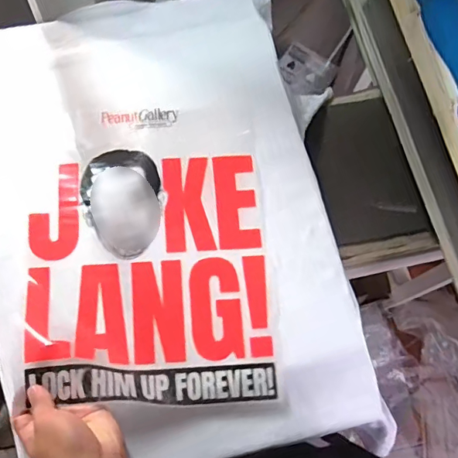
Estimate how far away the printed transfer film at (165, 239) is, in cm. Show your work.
Opposite edges: (153, 108), (153, 405)
Physical size: about 34.1 cm
Size in the image = 405 - 108 = 297 px
Focal length: about 460 px
Depth = focal length * physical size / size in the image = 460 * 34.1 / 297 = 52.8 cm
